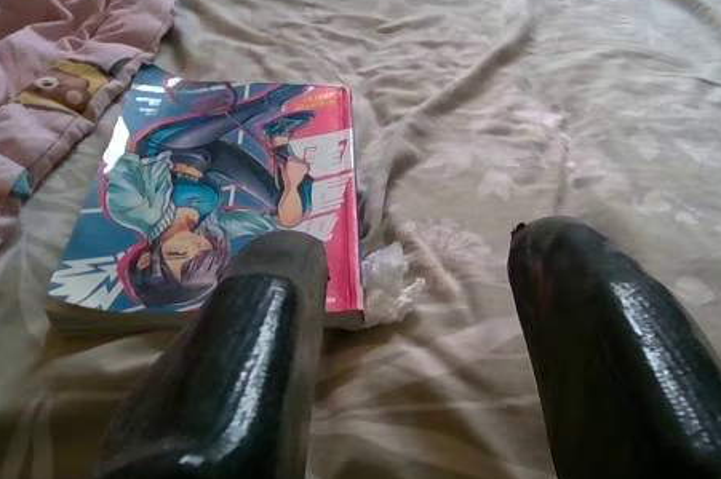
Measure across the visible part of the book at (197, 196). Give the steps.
Real span ≈ 14.3 cm
Opposite edges: (85, 200), (355, 192)
Span in pixels = √((355 − 85)² + (200 − 192)²) = 270 px
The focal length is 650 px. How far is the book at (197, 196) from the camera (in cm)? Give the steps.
Depth = focal length × real span ÷ span in pixels = 650 × 14.3 ÷ 270 = 34.4 cm
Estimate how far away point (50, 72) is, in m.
0.41
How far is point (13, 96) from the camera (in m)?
0.39
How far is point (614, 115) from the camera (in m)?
0.48
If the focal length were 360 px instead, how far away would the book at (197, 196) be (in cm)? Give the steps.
Depth = focal length × real span ÷ span in pixels = 360 × 14.3 ÷ 270 = 19.1 cm
